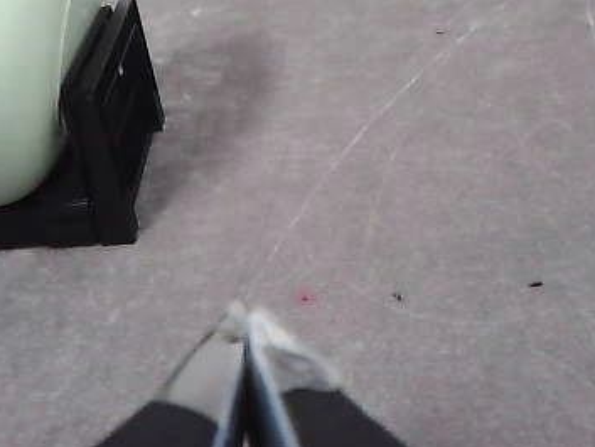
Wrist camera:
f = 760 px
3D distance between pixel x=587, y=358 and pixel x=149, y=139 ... 25.6 cm
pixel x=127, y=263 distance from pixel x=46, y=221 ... 4.6 cm
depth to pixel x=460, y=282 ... 31.2 cm
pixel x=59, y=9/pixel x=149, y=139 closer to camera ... Pixel x=59, y=9
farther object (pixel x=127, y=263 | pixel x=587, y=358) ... Pixel x=127, y=263
